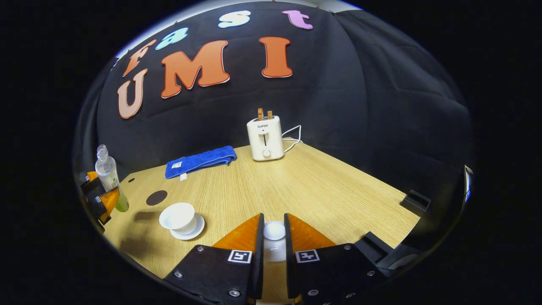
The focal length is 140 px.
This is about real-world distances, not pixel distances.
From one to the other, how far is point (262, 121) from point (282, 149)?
14.8 cm

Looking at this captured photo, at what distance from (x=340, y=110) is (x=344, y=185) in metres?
0.631

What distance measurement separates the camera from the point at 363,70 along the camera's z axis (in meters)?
0.518

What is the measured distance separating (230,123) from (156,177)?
513mm

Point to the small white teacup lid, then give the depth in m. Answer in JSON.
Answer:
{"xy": [274, 231], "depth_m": 0.115}

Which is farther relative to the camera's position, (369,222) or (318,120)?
(318,120)

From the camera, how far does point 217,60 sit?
0.495 meters

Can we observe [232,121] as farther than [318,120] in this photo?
No

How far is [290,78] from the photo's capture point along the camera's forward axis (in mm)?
665

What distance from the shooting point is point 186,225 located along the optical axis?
168 millimetres

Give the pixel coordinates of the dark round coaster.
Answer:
(156, 198)

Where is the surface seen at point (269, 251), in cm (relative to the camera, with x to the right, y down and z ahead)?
(0.0, 9.6, 9.3)

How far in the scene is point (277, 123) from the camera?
1.635 feet

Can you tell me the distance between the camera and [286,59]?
592 mm

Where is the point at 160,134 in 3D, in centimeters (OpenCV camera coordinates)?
(-62.1, -14.7, 57.0)

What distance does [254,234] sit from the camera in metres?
0.098

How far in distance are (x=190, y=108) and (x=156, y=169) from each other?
0.454m

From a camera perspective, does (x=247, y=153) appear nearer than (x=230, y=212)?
No

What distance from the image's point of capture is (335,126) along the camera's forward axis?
0.775 metres
